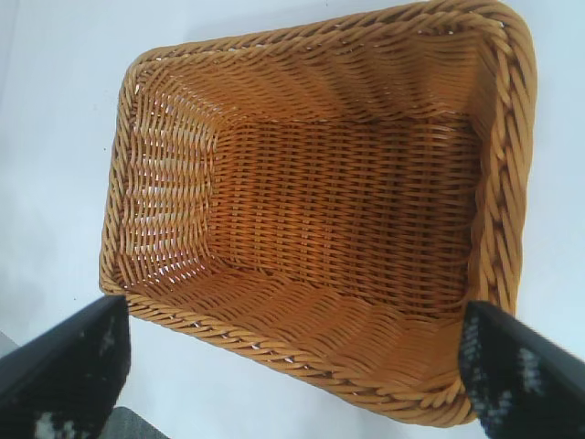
### is the point at [31, 326] nearer to camera compared to the point at [384, 277]
(A) Yes (B) No
B

### is the point at [405, 212] nearer to camera compared to the point at [247, 240]
(A) Yes (B) No
A

### is the point at [125, 248] nearer to camera compared to the point at [330, 60]
(A) No (B) Yes
A

### depth of the point at [262, 356]
(A) 4.3 inches (B) 20.7 inches (C) 9.4 inches (D) 45.4 inches
C

